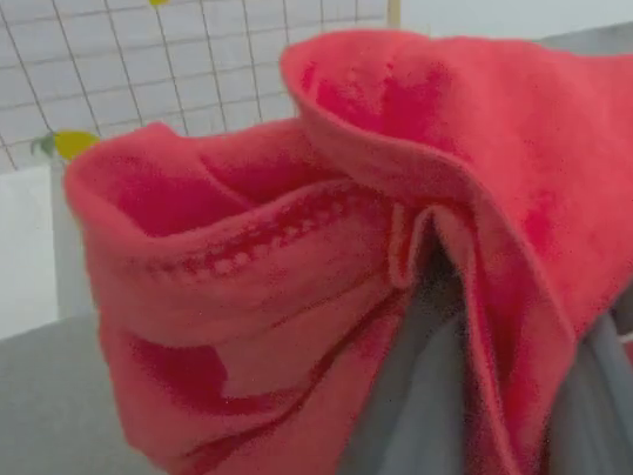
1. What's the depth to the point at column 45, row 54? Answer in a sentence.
The point at column 45, row 54 appears at a camera distance of 75 centimetres.
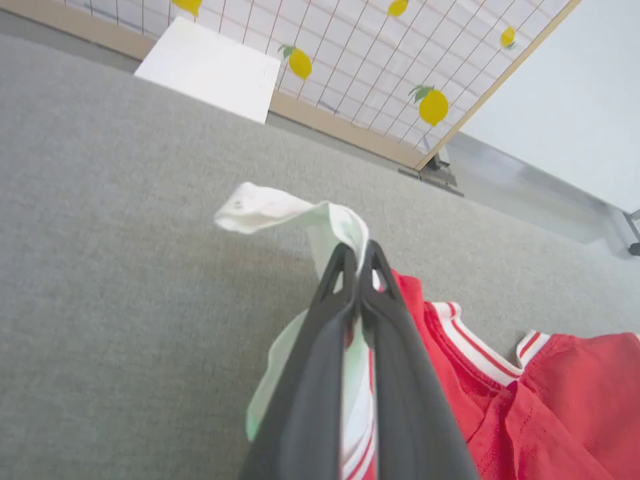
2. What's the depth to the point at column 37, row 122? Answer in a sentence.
The point at column 37, row 122 appears at a camera distance of 21 centimetres.
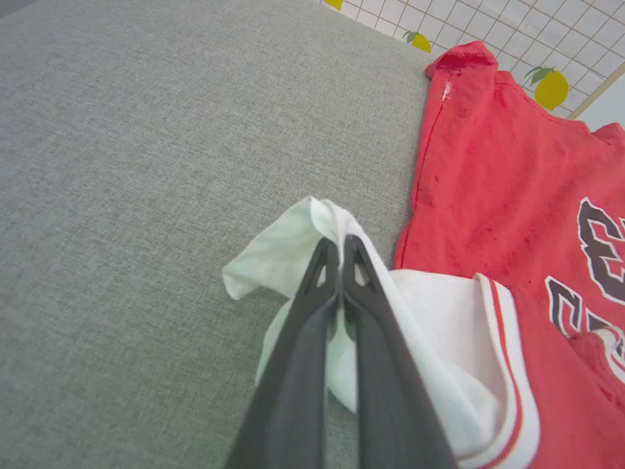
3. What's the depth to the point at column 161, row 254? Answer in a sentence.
The point at column 161, row 254 appears at a camera distance of 15 centimetres.
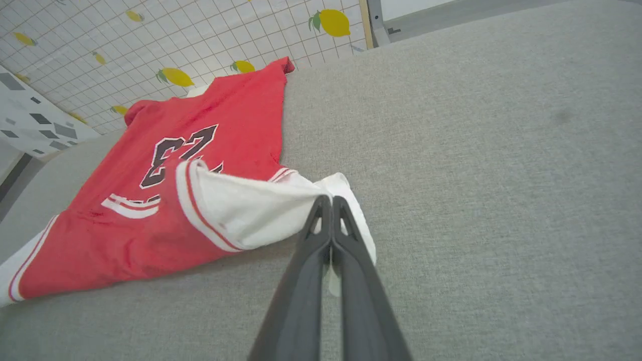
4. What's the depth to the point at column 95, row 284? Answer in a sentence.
The point at column 95, row 284 appears at a camera distance of 23 centimetres.
